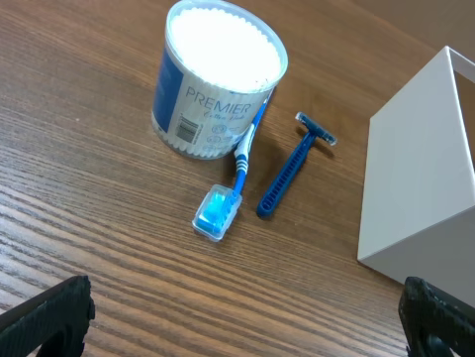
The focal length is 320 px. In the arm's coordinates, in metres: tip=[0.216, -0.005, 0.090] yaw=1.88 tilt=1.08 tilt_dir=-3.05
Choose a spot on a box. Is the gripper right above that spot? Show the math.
Box: pixel (461, 229)
Spot straight below the gripper: (174, 338)
Gap right in the picture ≈ 0.146 m
Gap up in the picture ≈ 0.056 m
Picture right, in the arm's axes = (cos(yaw), sin(yaw)) = (cos(1.88), sin(1.88)) = (-0.304, 0.953)
Picture up, in the arm's axes = (-sin(yaw), cos(yaw)) = (-0.953, -0.304)
Move = gap right * picture right + gap up * picture up = 0.146 * (-0.304, 0.953) + 0.056 * (-0.953, -0.304) = (-0.098, 0.122) m
Target = tip + move = (0.216, -0.005) + (-0.098, 0.122) = (0.118, 0.117) m
Length of the move = sqrt((-0.098)^2 + 0.122^2) = 0.156 m
Lined up (within 0.02 m)? 0.156 >= 0.02, so no
